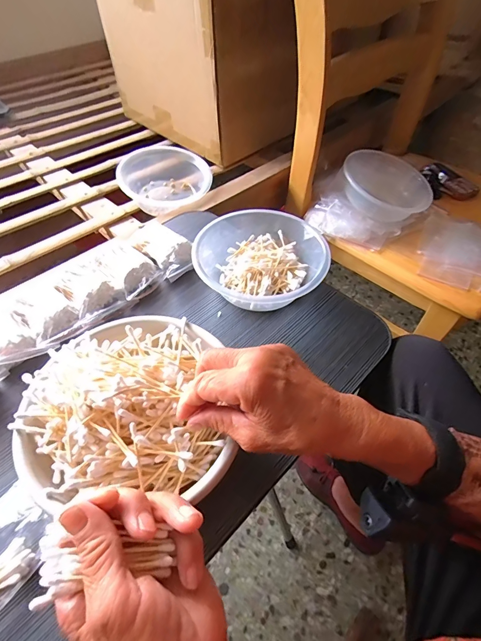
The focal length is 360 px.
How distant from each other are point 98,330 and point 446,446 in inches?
12.65

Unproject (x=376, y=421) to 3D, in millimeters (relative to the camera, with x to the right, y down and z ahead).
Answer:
(101, 74, 262)

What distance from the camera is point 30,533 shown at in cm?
29.3

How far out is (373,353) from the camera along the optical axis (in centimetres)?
42.2

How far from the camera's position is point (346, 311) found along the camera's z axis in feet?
1.500

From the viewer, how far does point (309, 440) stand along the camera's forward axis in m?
0.238

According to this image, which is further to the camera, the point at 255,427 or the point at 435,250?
the point at 435,250

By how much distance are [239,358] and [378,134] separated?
2.780 ft

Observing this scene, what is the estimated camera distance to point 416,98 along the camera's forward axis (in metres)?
0.877

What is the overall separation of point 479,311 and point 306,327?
0.306 m

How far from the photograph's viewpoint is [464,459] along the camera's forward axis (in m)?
0.272

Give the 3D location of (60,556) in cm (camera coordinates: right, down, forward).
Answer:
(-10.1, 13.2, 19.9)

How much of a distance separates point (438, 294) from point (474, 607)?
1.350 feet

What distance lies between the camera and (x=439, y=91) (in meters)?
1.078

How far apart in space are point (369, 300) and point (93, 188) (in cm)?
83.2

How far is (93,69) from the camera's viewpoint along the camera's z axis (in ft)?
3.647

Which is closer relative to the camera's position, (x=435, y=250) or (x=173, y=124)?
(x=435, y=250)

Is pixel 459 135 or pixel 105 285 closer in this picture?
pixel 105 285

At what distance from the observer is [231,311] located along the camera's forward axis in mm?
454

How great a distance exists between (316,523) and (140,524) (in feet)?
2.139

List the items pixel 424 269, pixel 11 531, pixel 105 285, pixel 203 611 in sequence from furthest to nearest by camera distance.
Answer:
pixel 424 269 → pixel 105 285 → pixel 11 531 → pixel 203 611

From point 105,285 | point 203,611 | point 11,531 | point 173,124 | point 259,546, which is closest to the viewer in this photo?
point 203,611

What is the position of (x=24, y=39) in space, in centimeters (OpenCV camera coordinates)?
(-60.5, -78.9, 99.9)
